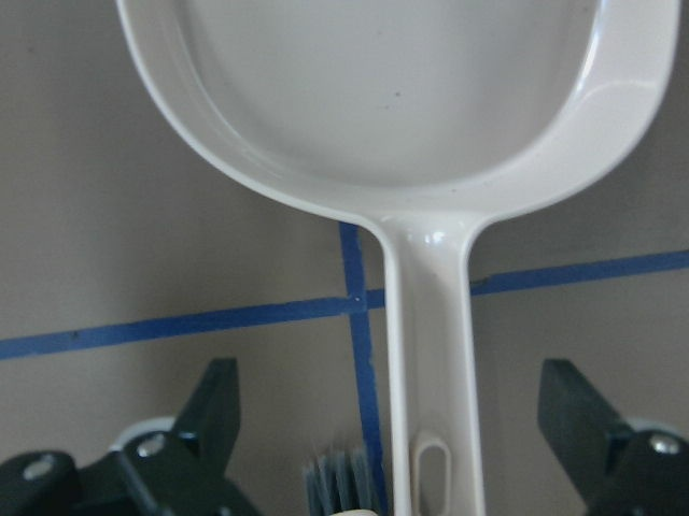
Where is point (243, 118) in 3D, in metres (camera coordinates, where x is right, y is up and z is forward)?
(-0.047, 0.059, 0.217)

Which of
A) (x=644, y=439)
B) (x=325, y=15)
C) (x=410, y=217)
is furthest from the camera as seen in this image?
(x=325, y=15)

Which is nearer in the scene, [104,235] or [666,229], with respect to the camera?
[104,235]

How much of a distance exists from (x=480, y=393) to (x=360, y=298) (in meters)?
0.08

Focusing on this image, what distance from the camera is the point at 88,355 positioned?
9.03 inches

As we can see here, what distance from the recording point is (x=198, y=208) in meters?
0.22

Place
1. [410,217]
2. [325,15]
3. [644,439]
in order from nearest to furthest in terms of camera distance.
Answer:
[644,439] → [410,217] → [325,15]

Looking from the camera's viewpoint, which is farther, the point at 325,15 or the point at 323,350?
the point at 323,350

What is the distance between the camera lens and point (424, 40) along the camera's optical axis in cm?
21.9

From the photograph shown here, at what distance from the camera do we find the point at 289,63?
0.21 meters

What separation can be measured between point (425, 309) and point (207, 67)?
136 millimetres

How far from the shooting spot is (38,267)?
0.22 meters

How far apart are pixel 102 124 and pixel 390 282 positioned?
141 millimetres

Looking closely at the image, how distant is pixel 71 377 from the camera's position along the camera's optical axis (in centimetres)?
23.0

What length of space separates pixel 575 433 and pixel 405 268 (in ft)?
0.25

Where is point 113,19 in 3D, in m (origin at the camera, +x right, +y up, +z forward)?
(-0.099, 0.098, 0.207)

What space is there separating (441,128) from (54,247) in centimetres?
17.9

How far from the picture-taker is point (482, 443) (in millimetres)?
256

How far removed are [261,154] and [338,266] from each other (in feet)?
0.20

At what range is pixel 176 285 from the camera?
8.99 inches

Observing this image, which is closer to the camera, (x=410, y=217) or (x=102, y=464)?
(x=102, y=464)

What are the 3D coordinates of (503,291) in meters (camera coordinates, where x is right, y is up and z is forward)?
(0.072, -0.017, 0.244)

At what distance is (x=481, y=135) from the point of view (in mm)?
229
